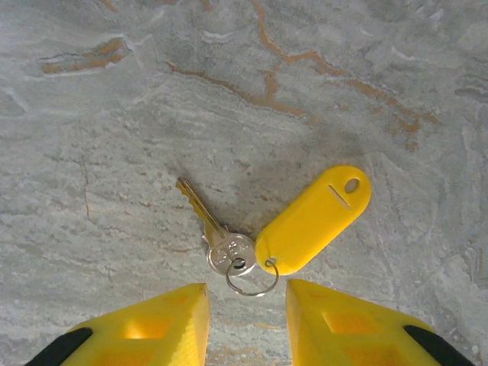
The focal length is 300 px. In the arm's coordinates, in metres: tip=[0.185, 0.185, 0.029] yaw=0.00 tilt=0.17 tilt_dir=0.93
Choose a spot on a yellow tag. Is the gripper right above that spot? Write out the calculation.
Yellow tag: at (336, 198)
Where the gripper would land: (243, 264)
Offset right in the picture: about 0.032 m
Offset up in the picture: about 0.025 m
Picture right, in the arm's axes = (cos(yaw), sin(yaw)) = (cos(0.00), sin(0.00)) = (1.000, 0.000)
Picture up, in the arm's axes = (-sin(yaw), cos(yaw)) = (0.000, 1.000)
Move = offset right * picture right + offset up * picture up = 0.032 * (1.000, 0.000) + 0.025 * (0.000, 1.000) = (0.032, 0.025) m
New position = tip + move = (0.185, 0.185) + (0.032, 0.025) = (0.217, 0.210) m
Length of the move = sqrt(0.032^2 + 0.025^2) = 0.041 m
Lined up (within 0.02 m)? 0.041 >= 0.02, so no
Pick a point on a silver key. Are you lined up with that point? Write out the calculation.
Silver key: at (229, 248)
Where the gripper would land: (243, 264)
Offset right in the picture: about -0.005 m
Offset up in the picture: about 0.007 m
Picture right, in the arm's axes = (cos(yaw), sin(yaw)) = (cos(0.00), sin(0.00)) = (1.000, 0.000)
Picture up, in the arm's axes = (-sin(yaw), cos(yaw)) = (0.000, 1.000)
Move = offset right * picture right + offset up * picture up = -0.005 * (1.000, 0.000) + 0.007 * (0.000, 1.000) = (-0.005, 0.007) m
New position = tip + move = (0.185, 0.185) + (-0.005, 0.007) = (0.180, 0.192) m
Length of the move = sqrt((-0.005)^2 + 0.007^2) = 0.009 m
Lined up (within 0.02 m)? 0.009 < 0.02, so yes
